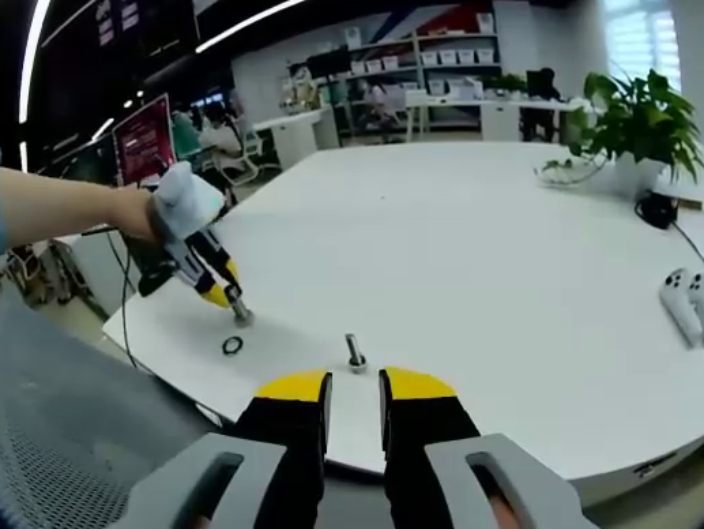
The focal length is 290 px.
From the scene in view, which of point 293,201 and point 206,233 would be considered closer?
point 206,233

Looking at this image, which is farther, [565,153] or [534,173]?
[565,153]

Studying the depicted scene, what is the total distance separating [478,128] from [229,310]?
518.5 cm

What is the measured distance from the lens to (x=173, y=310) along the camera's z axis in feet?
1.587

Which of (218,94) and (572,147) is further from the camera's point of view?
(218,94)

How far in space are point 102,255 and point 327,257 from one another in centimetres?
221.9

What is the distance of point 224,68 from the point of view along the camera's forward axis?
4977 mm

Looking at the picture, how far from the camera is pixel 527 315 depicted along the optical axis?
13.12 inches

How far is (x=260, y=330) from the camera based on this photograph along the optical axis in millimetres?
409

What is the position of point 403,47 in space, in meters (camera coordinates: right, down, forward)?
(1.036, -4.123, 4.313)

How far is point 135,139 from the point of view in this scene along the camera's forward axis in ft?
2.280

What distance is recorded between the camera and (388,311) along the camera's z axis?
398 mm

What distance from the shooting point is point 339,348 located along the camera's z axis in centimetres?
36.0

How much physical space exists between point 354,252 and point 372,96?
15.498 ft

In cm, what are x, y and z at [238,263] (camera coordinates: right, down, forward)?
(-24.1, 0.1, 58.5)

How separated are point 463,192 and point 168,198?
0.642m

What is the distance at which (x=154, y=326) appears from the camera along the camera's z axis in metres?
0.448

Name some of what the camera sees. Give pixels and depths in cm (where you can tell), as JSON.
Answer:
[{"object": "white controller", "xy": [689, 306]}, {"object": "stud", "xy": [243, 315], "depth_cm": 41.9}, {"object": "plant", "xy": [632, 122]}, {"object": "mesh chair", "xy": [63, 449]}]
